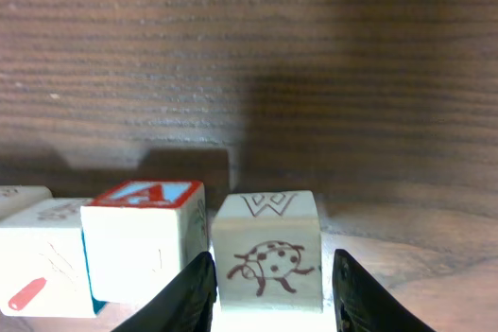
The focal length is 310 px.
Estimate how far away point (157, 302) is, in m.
0.064
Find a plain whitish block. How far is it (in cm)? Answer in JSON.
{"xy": [266, 227], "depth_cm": 8.6}
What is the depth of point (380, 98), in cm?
10.5
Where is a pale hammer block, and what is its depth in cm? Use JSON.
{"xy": [144, 219], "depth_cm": 8.6}
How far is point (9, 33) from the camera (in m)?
0.107
